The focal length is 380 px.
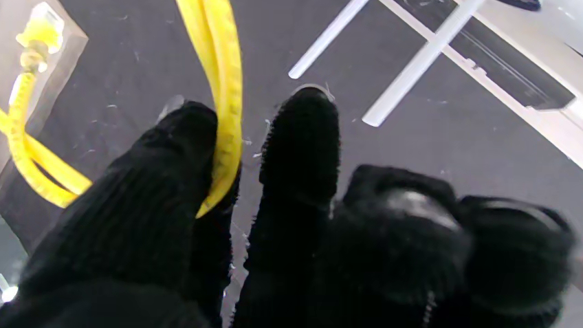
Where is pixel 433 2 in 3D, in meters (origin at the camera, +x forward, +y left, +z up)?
(0.560, -0.203, 0.234)

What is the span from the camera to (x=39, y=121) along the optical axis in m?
0.90

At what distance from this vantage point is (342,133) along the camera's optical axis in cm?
62.8

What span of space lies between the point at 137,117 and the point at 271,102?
1.068ft

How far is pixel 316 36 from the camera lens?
0.62m

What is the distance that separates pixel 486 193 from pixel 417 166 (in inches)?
3.93

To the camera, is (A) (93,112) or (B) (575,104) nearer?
(B) (575,104)

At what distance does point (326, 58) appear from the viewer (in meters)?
0.62

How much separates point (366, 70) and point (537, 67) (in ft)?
0.73

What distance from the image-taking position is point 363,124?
0.61 metres

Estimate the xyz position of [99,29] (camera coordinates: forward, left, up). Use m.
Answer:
(0.786, 0.431, 0.301)

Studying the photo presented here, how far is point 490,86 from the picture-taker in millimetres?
558

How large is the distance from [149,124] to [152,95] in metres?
0.06

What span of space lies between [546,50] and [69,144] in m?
0.95

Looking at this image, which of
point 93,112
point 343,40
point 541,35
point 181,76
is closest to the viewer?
point 541,35

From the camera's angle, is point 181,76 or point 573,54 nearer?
point 573,54

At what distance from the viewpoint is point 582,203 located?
556mm

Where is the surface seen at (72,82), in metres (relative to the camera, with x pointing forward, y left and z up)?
(0.837, 0.524, 0.196)

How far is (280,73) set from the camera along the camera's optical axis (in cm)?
64.7

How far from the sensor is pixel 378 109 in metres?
0.25

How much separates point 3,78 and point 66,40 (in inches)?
10.21

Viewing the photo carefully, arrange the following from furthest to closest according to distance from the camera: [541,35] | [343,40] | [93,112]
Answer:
[93,112] → [343,40] → [541,35]
